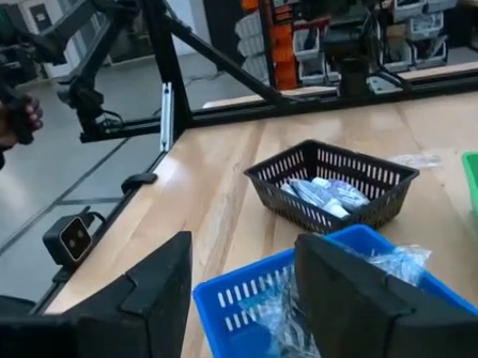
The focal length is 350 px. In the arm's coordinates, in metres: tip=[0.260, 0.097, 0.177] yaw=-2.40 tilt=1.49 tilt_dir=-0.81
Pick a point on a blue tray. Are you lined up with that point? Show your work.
Blue tray: pixel (239, 338)
Where the gripper would land, going straight down: below the image
Error right in the image ≈ -0.029 m
Error up in the image ≈ 0.105 m
Image right, in the arm's axes = (cos(yaw), sin(yaw)) = (cos(-2.40), sin(-2.40)) = (-0.737, -0.675)
Image up, in the arm's axes = (-sin(yaw), cos(yaw)) = (0.675, -0.737)
Move = error right × image right + error up × image up = -0.029 × (-0.737, -0.675) + 0.105 × (0.675, -0.737) = (0.092, -0.058) m
Goal = tip + move = (0.260, 0.097) + (0.092, -0.058) = (0.352, 0.039) m
Distance to move = √(0.092² + (-0.058)²) = 0.109 m
Lined up (within 0.02 m)? 0.109 ≥ 0.02, so no
